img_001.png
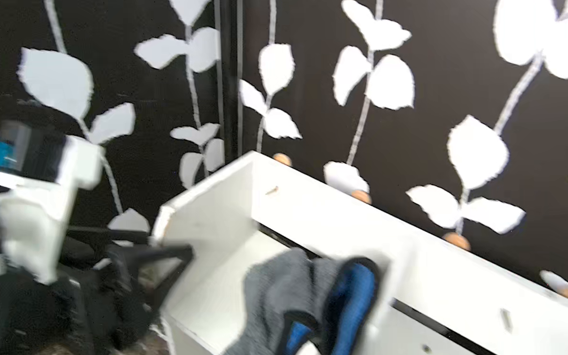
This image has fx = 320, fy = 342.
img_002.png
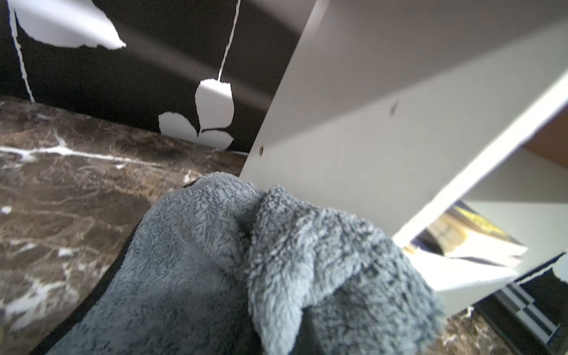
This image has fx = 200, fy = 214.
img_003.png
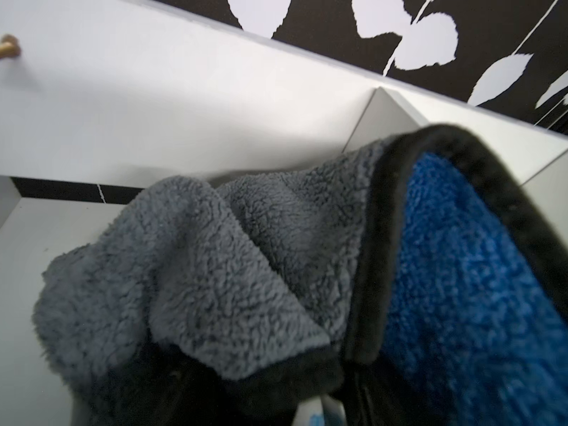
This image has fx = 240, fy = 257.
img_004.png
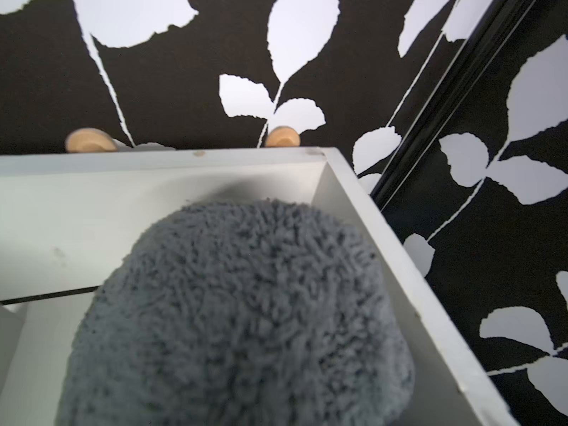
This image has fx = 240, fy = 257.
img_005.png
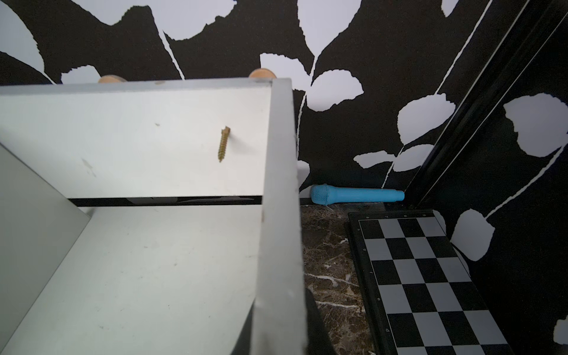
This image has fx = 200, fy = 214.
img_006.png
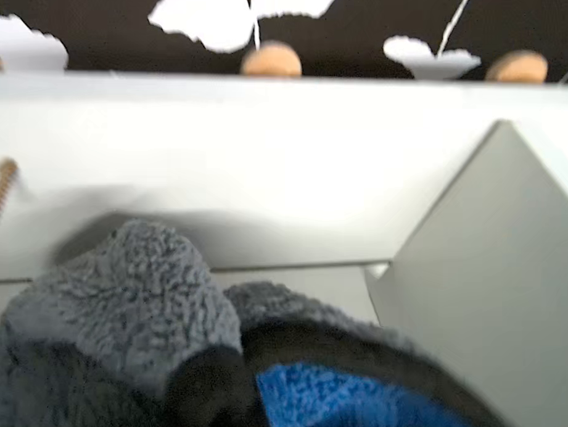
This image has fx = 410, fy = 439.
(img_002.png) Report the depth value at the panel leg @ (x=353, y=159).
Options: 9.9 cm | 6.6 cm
9.9 cm
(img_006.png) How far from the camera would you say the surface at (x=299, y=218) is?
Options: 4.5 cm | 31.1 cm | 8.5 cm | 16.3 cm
16.3 cm
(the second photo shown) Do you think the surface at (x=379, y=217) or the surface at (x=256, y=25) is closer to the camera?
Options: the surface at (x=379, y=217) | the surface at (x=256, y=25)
the surface at (x=379, y=217)
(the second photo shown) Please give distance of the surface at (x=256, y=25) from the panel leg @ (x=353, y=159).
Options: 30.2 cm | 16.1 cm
30.2 cm
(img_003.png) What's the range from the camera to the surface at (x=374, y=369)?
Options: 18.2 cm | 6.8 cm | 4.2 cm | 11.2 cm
6.8 cm
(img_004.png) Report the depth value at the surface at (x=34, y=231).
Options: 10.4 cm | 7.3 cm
10.4 cm
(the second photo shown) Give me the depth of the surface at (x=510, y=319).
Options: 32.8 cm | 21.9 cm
32.8 cm
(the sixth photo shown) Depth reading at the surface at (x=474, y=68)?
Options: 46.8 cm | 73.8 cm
46.8 cm
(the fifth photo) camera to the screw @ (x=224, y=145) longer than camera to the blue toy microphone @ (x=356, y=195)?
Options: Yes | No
No
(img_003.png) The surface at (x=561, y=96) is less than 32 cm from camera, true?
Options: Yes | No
No
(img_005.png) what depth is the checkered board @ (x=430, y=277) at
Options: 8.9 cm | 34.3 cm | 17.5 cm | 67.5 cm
34.3 cm
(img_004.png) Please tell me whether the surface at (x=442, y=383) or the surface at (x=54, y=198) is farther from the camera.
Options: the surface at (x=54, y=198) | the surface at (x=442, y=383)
the surface at (x=54, y=198)
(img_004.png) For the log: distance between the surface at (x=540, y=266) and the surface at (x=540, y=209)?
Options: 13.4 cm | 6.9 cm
6.9 cm
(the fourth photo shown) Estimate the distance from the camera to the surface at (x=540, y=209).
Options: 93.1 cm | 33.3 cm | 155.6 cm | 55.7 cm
33.3 cm
